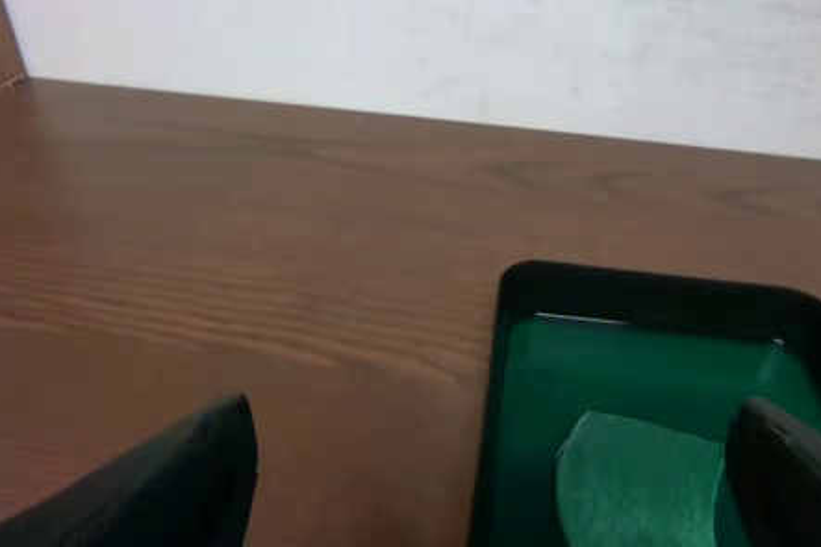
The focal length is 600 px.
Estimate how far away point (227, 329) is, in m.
0.34
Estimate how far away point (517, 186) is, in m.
0.51
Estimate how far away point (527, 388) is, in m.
0.31
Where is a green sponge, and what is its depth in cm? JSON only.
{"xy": [640, 471], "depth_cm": 24.1}
